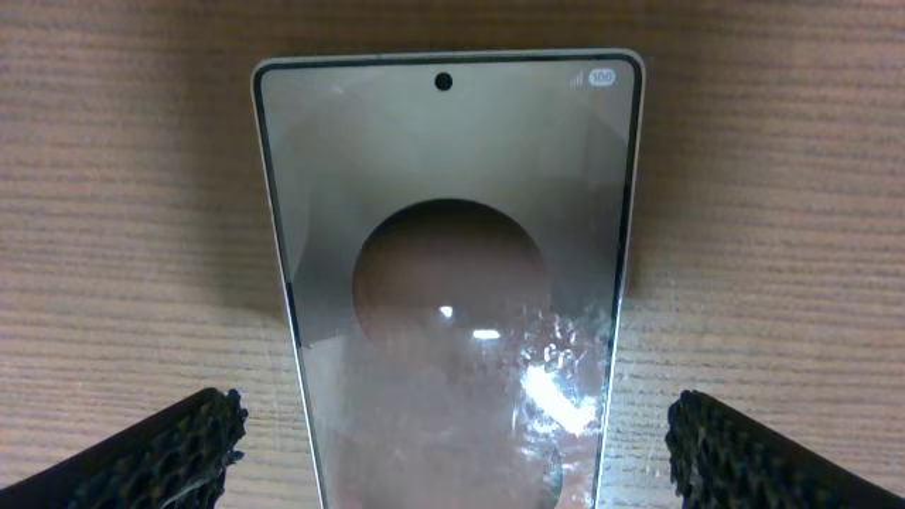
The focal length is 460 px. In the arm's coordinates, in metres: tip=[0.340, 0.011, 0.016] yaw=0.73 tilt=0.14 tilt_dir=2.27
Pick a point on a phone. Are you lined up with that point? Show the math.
Phone: pixel (450, 157)
Going straight down, the gripper lands at: (451, 358)
Error right in the image ~ 0.000 m
Error up in the image ~ 0.051 m
Image right, in the arm's axes = (cos(yaw), sin(yaw)) = (cos(0.73), sin(0.73)) = (0.745, 0.667)
Image up, in the arm's axes = (-sin(yaw), cos(yaw)) = (-0.667, 0.745)
Move = error right * image right + error up * image up = 0.000 * (0.745, 0.667) + 0.051 * (-0.667, 0.745) = (-0.034, 0.038) m
New position = tip + move = (0.340, 0.011) + (-0.034, 0.038) = (0.306, 0.049) m
Length of the move = sqrt((-0.034)**2 + 0.038**2) = 0.051 m
Lined up (within 0.02 m)? 0.051 >= 0.02, so no
